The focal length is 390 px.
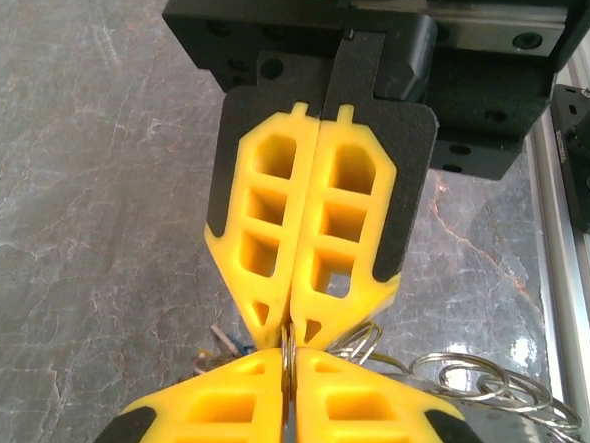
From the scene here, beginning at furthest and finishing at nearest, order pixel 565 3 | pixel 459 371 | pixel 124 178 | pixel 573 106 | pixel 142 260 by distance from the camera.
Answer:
pixel 573 106
pixel 124 178
pixel 142 260
pixel 459 371
pixel 565 3

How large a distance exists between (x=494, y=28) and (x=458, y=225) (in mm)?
239

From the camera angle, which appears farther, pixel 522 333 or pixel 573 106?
pixel 573 106

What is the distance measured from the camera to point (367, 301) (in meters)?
0.090

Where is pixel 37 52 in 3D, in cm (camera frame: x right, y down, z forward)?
(-27.2, -17.9, 40.4)

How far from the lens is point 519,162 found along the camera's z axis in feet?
1.182

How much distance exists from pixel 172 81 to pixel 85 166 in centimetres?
13.2

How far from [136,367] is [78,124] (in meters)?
0.231

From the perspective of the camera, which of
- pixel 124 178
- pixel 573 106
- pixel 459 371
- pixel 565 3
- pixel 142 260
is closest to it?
pixel 565 3

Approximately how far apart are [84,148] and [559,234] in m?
0.394

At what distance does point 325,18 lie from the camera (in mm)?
91

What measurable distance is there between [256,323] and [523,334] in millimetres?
231

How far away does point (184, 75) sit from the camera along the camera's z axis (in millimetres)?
399

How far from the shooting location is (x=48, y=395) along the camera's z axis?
8.36 inches

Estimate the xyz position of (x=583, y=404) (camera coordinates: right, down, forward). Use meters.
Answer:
(0.172, 0.109, 0.238)

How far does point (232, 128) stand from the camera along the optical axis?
9.8 cm

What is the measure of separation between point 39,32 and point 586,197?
56.8 cm

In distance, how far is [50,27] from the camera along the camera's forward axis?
17.09 inches

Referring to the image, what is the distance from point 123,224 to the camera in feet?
0.931

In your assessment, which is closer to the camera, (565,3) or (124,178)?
(565,3)

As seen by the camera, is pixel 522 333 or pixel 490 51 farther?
pixel 522 333

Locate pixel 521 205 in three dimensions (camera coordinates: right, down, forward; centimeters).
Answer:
(18.7, -1.3, 32.8)

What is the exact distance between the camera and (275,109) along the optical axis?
0.094 m
